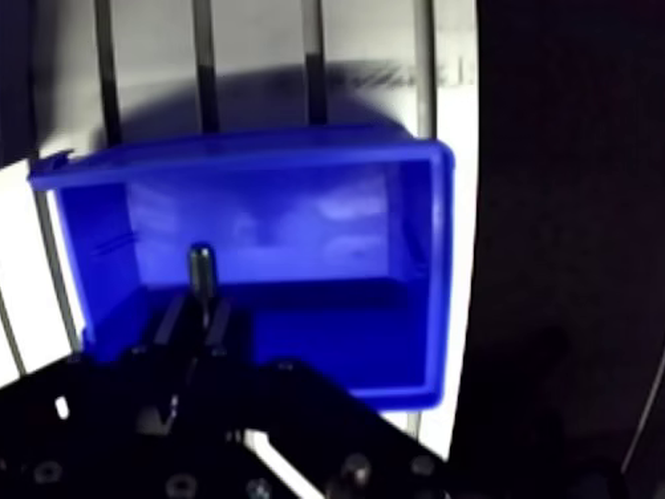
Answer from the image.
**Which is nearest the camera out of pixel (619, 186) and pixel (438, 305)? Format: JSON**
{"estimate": "pixel (438, 305)"}

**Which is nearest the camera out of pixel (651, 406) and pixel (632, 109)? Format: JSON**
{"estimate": "pixel (632, 109)"}

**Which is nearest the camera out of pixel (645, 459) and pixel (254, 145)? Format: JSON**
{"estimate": "pixel (254, 145)"}

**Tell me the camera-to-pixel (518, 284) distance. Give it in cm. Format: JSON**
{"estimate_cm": 127.0}

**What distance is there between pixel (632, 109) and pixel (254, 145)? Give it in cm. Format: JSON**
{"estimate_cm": 125.8}

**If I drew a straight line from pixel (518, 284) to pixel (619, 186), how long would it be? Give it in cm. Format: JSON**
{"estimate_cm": 38.3}

